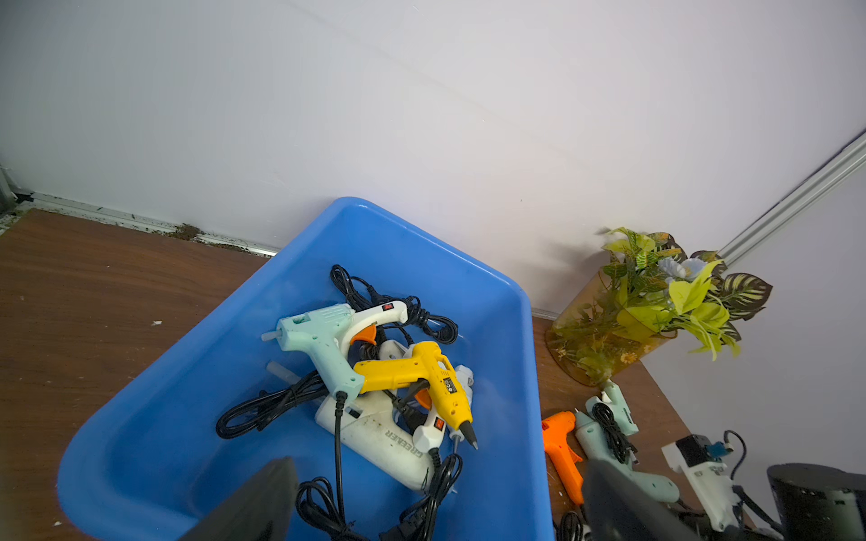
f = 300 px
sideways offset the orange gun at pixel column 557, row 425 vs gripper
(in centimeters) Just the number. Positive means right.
+18.5
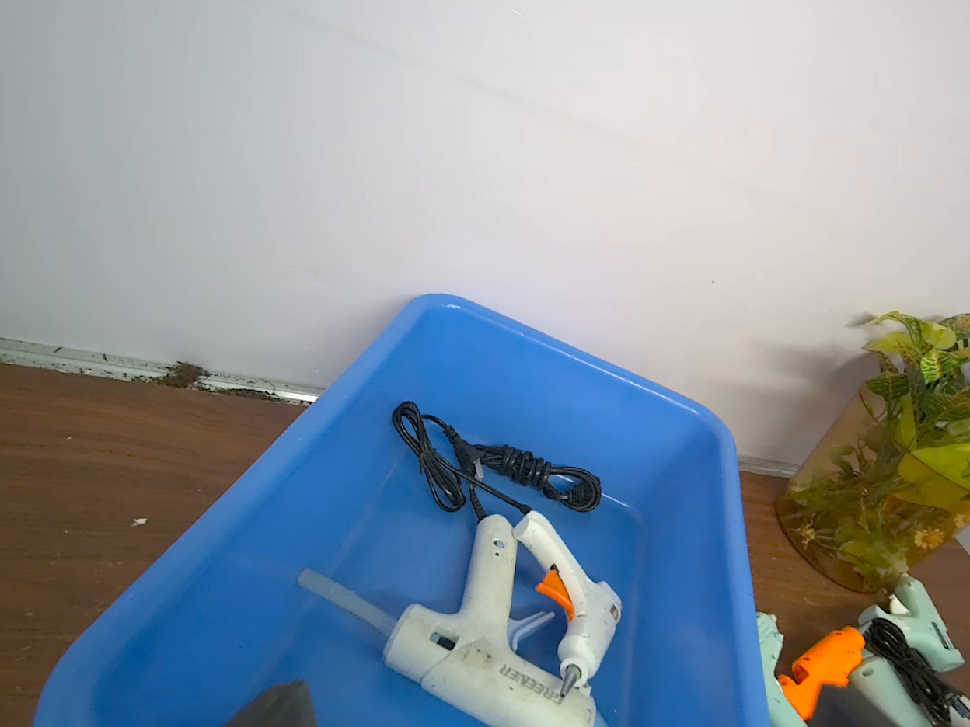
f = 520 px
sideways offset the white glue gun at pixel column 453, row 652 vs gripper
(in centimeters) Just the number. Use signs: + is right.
-6.1
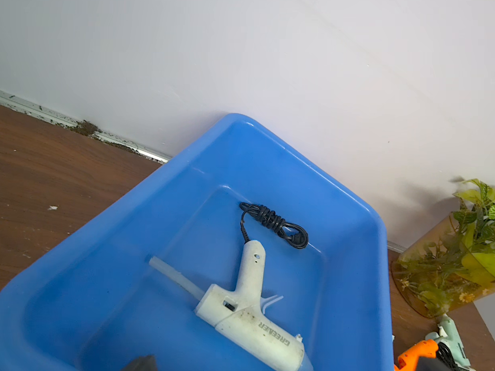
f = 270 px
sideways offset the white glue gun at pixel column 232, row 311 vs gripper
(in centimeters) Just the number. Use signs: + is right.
-5.4
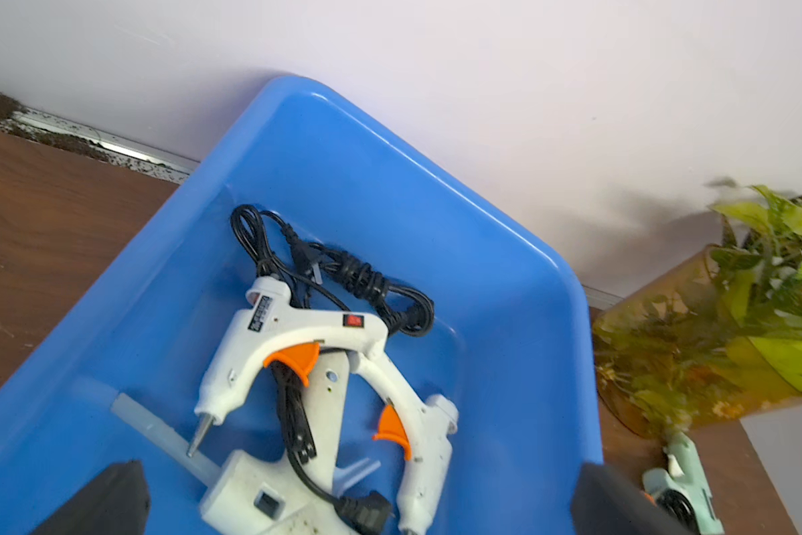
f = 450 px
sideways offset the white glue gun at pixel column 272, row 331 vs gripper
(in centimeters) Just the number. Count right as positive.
-5.3
